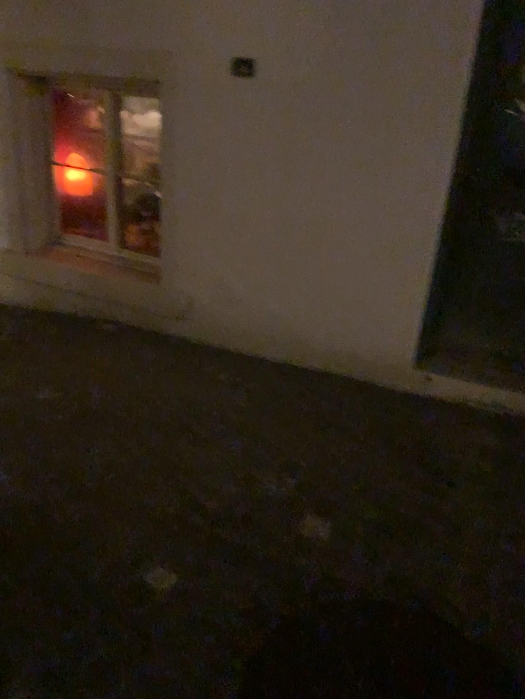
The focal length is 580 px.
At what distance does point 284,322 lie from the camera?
295cm

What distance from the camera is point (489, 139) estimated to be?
2475 mm

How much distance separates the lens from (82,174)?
12.3 ft

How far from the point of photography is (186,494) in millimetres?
2043

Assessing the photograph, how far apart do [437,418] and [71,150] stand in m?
2.94

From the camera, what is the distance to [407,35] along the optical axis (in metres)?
2.27

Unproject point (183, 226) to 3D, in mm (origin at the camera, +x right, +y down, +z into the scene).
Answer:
(-411, -605, 3031)

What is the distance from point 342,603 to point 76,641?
72 cm

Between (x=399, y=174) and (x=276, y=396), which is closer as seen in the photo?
(x=399, y=174)

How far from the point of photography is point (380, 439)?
2.37m

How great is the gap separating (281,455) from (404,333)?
0.89 m

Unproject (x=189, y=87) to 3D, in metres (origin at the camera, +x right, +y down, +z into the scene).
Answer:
(-0.35, -1.21, 2.75)

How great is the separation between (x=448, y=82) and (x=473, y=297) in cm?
98

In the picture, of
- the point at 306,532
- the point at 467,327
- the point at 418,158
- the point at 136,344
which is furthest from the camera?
the point at 136,344

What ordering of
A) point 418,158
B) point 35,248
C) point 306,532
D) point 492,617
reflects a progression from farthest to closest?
point 35,248 → point 418,158 → point 306,532 → point 492,617

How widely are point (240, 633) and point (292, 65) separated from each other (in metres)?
2.20

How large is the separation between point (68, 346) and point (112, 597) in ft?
5.77

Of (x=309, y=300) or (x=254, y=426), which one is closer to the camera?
(x=254, y=426)

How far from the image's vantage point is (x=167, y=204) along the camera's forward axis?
3.02m

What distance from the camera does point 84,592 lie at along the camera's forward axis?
160cm

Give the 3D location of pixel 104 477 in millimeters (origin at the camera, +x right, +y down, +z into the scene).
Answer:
(-576, 498, 2111)

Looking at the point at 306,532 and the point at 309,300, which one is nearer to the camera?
the point at 306,532

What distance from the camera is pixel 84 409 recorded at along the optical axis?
2.52 meters
